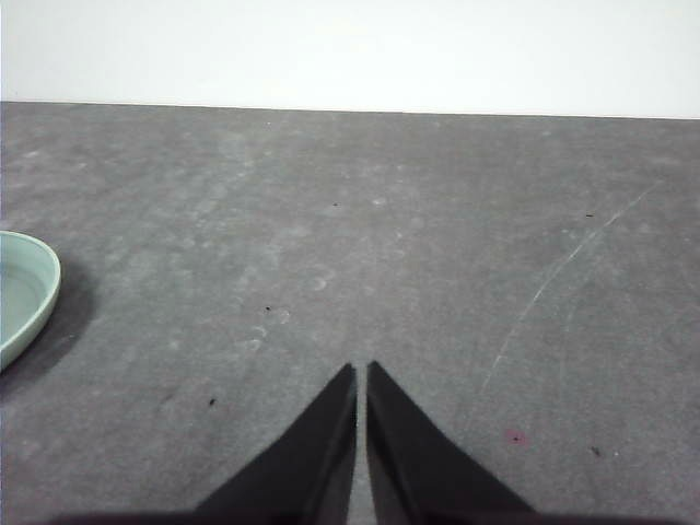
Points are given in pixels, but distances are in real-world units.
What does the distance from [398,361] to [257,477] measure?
0.222 metres

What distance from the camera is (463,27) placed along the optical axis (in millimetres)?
632

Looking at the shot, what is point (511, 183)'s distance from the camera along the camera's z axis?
0.498 meters

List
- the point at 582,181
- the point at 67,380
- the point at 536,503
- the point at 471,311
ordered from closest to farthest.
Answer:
the point at 536,503
the point at 67,380
the point at 471,311
the point at 582,181

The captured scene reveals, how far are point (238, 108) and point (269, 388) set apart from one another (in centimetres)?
54.6

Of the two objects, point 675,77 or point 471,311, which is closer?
point 471,311

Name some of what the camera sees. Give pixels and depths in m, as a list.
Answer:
- long pale scratch (571, 257): 0.384 m
- green plate (27, 289): 0.344 m

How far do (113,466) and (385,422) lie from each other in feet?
0.648

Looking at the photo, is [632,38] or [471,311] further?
[632,38]

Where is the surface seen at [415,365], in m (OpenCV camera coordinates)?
(0.033, 0.061, 0.288)

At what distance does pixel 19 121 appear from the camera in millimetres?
665

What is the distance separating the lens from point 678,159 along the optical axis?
549 mm

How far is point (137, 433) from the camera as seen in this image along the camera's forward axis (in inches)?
9.77

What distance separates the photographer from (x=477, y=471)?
0.248 ft

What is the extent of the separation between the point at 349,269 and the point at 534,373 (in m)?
0.151

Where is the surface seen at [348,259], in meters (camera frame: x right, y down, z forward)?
(-0.008, -0.001, 0.382)

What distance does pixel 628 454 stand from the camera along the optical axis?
0.783 feet

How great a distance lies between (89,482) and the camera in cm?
22.6
